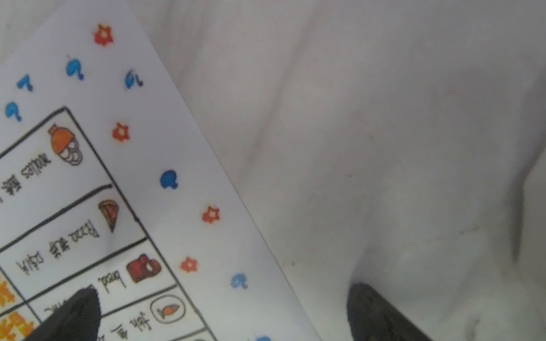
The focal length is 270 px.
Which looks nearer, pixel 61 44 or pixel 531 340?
pixel 61 44

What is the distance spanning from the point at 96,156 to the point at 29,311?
83 millimetres

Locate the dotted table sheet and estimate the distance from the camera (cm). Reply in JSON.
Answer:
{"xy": [46, 224], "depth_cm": 10.0}

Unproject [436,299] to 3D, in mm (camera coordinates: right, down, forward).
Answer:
(54, 41, 111)

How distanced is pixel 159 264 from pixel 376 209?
0.270 feet

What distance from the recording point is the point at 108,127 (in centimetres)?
8.9

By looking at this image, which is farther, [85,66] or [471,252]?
[471,252]

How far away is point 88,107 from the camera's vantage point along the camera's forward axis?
86mm

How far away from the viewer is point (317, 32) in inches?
3.26

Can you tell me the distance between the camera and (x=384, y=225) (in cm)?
10.2

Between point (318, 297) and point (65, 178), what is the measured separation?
10.5cm

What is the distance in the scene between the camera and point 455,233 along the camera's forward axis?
10.4 centimetres

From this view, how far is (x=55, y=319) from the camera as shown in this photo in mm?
71

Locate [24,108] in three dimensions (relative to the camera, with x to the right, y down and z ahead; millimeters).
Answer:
(-92, -21, 85)

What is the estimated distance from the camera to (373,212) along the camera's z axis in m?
0.101

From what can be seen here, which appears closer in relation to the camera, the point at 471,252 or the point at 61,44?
the point at 61,44

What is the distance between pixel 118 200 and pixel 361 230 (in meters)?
0.088

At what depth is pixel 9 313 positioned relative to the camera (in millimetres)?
113
